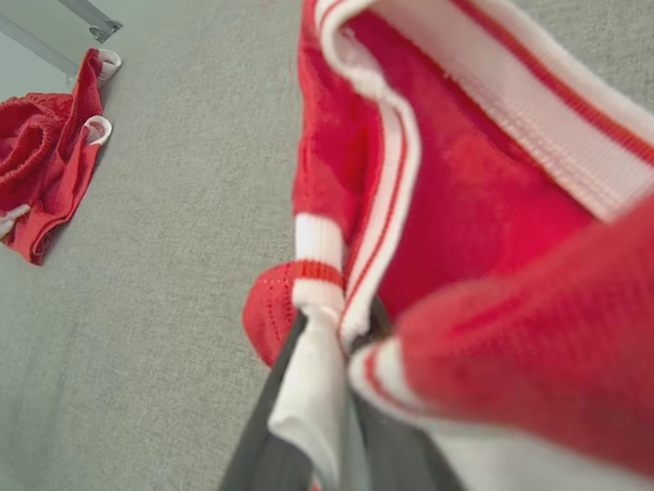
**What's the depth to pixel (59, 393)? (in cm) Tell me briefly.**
About 30.2 centimetres from the camera.

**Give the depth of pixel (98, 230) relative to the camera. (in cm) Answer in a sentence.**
Its depth is about 33.6 centimetres.

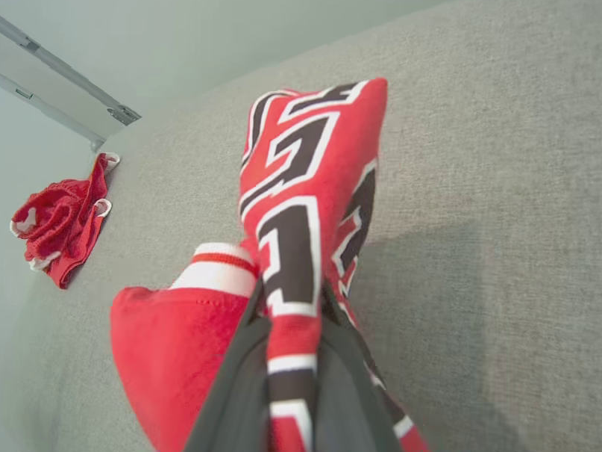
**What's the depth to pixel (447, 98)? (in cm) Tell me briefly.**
About 23.5 centimetres from the camera.

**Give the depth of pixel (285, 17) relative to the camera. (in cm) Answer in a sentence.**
Its depth is about 64.5 centimetres.

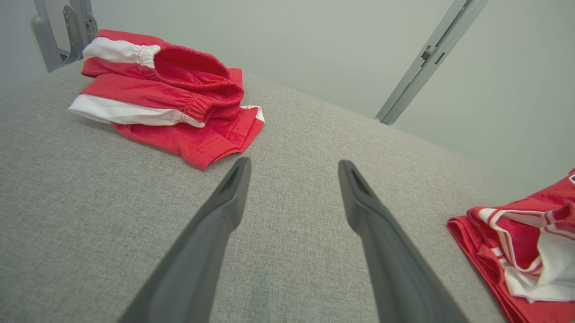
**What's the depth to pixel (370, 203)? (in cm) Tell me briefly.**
About 7.7 centimetres from the camera.

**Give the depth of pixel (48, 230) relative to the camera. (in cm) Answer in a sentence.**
Its depth is about 13.6 centimetres.

